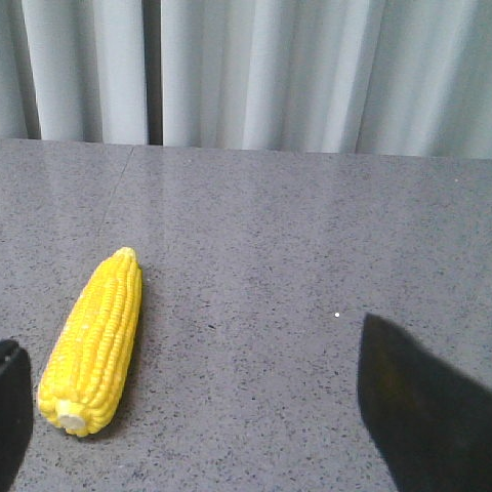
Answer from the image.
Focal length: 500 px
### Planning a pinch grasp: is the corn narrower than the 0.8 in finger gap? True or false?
False.

